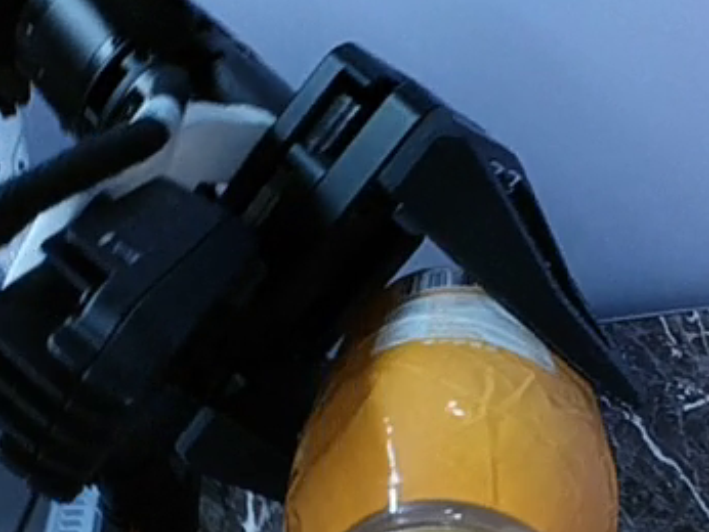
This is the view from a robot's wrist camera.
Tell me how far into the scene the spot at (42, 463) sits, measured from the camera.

8.3cm

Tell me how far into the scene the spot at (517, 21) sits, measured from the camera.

56.0cm

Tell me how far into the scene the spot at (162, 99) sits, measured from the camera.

11.4cm

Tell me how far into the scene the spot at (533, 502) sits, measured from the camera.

9.9cm

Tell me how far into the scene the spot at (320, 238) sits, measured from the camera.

14.5cm

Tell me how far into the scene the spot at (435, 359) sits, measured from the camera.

12.0cm

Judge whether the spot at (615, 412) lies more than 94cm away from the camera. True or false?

false

